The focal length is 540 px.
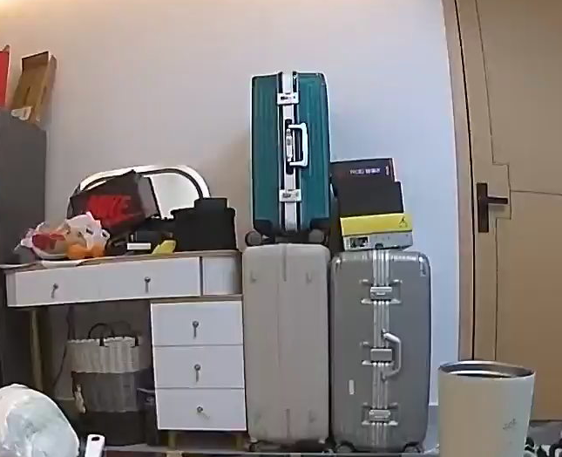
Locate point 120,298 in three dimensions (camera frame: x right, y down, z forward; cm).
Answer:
(-58.0, 23.6, 187.5)

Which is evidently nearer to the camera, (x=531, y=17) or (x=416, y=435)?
(x=416, y=435)

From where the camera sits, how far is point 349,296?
176.2 centimetres

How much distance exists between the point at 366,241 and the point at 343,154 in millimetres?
549

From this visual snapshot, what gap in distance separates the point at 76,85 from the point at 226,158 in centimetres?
89.0

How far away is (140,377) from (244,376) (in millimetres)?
422

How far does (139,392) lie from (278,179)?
939mm

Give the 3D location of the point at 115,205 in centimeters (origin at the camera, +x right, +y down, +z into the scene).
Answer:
(-68.3, -12.0, 217.7)

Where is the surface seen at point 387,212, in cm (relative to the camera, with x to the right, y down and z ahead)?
(37.5, -6.6, 189.5)

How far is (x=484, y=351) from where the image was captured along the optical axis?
214.4cm

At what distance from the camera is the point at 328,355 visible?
1.769 metres

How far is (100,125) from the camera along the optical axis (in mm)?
2449

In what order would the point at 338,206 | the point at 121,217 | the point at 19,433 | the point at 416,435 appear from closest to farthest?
the point at 19,433
the point at 416,435
the point at 338,206
the point at 121,217

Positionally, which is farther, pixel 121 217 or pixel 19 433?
pixel 121 217

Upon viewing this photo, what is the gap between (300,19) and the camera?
236.5 centimetres

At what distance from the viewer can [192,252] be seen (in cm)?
189.1

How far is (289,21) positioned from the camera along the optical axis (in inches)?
93.37

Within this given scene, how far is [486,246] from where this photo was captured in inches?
85.80

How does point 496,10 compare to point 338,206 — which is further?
point 496,10

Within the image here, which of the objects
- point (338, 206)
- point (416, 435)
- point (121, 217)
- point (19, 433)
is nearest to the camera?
point (19, 433)

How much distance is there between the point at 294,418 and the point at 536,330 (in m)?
1.154

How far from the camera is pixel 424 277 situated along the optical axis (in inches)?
67.85

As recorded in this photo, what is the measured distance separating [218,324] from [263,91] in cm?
85.7
